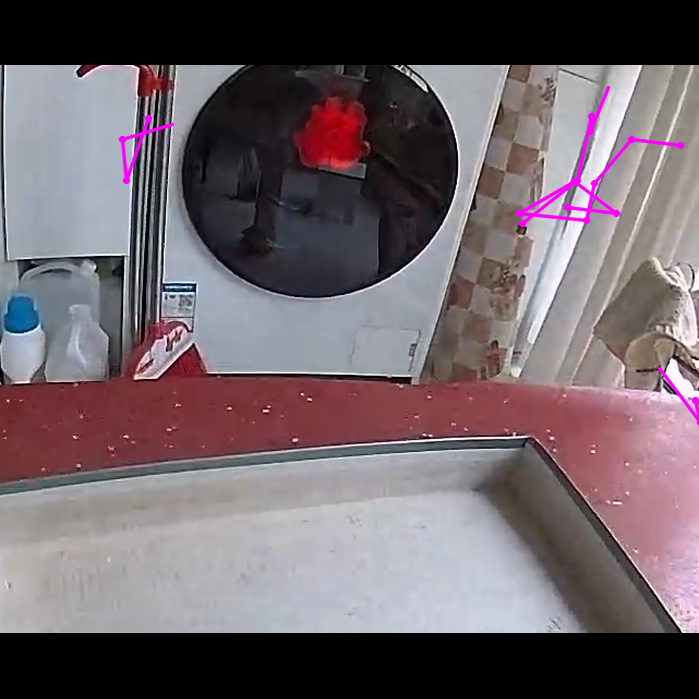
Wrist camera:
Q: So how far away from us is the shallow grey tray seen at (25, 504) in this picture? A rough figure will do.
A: 0.3 meters.
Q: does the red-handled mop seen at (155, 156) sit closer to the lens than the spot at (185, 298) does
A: Yes.
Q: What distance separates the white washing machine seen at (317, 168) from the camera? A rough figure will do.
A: 1.2 meters.
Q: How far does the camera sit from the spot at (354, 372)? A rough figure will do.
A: 1.5 meters.
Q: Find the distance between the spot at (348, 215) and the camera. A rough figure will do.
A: 1.3 meters.
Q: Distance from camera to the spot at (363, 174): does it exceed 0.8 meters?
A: Yes.
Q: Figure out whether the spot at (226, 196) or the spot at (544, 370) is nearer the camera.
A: The spot at (226, 196).
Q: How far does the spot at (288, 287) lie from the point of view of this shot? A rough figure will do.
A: 1.3 meters.
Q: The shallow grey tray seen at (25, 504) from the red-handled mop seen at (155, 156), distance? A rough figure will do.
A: 0.8 meters.
